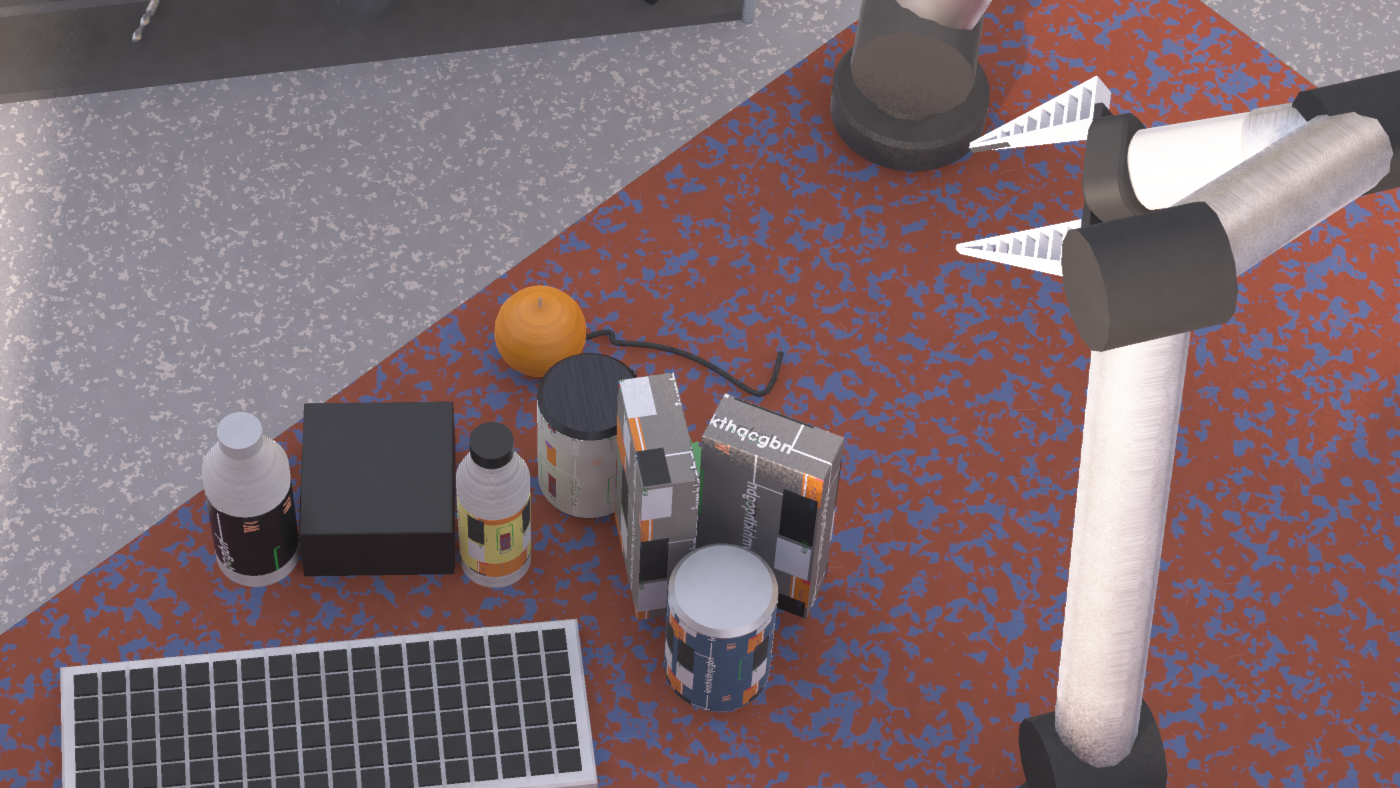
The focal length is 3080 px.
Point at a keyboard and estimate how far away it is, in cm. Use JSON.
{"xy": [339, 715], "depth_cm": 210.8}
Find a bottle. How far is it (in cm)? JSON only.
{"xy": [250, 503], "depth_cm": 209.5}
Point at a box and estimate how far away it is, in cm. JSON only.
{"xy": [654, 487], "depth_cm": 203.9}
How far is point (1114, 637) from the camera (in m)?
1.855
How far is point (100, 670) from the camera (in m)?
2.124
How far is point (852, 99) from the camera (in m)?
2.413
